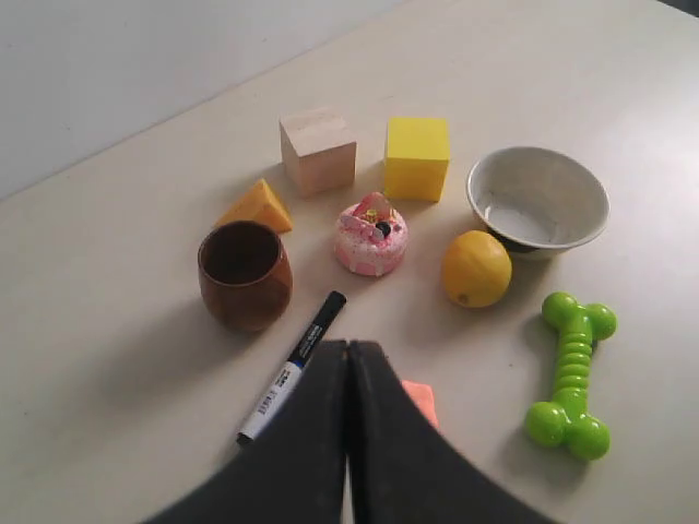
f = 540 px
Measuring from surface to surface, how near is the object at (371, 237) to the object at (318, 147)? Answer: 6.5 centimeters
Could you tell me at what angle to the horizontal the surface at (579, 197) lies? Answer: 69°
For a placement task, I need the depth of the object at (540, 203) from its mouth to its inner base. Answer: 5.2 centimeters
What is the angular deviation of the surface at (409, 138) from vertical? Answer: 88°
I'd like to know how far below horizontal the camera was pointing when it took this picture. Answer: 54°
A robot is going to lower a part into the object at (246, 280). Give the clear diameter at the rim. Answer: 6.3 centimeters
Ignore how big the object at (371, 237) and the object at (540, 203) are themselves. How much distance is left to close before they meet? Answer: 6.5 centimeters
